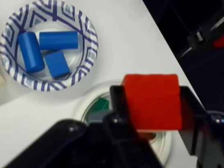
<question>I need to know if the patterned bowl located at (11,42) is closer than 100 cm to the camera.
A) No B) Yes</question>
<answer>B</answer>
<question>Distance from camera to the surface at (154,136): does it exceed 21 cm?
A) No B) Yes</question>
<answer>B</answer>
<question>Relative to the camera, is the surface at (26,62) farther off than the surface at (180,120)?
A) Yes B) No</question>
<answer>A</answer>
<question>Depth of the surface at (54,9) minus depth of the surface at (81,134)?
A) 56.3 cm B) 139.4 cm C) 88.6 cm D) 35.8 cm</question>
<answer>D</answer>
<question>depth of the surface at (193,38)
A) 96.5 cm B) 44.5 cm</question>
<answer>B</answer>
